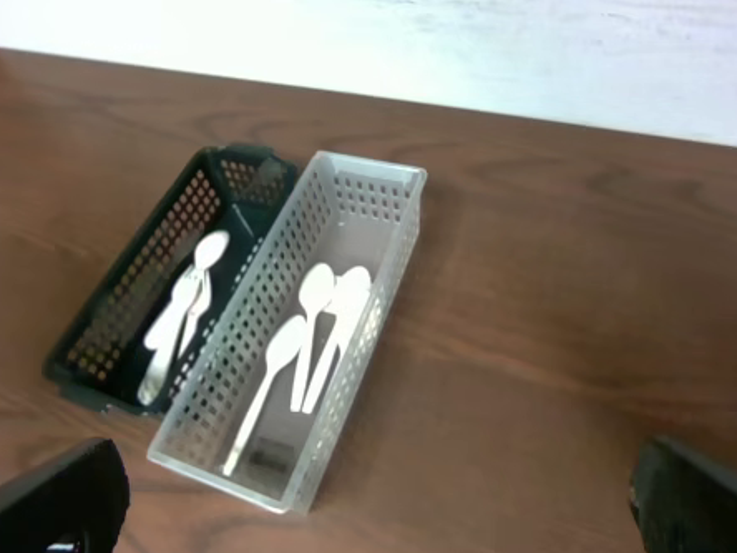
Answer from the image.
<question>Which sits in front relative to the camera, the spot at (229, 552) or the spot at (724, 72)?</question>
<answer>the spot at (229, 552)</answer>
<question>Which sits in front relative to the camera, the spot at (163, 63) or the spot at (204, 527)?</question>
<answer>the spot at (204, 527)</answer>
<question>Kindly provide the distance between the spot at (229, 552) and the spot at (27, 435).</question>
<answer>approximately 0.250 metres</answer>
<question>Taking depth into account, what's the distance between the spot at (263, 415) and the spot at (678, 206)?</question>
<answer>approximately 0.485 metres</answer>
<question>Guess how far the spot at (678, 206) is from the lens.</question>
<answer>approximately 0.577 metres</answer>
<question>What's the depth of the spot at (27, 435) in this frame?</question>
<answer>approximately 0.531 metres</answer>
<question>Find the distance between the spot at (263, 415) and the camera.</question>
<answer>approximately 0.507 metres</answer>
<question>Measure the spot at (163, 63) to the spot at (204, 527), straight line.</question>
<answer>approximately 0.698 metres</answer>
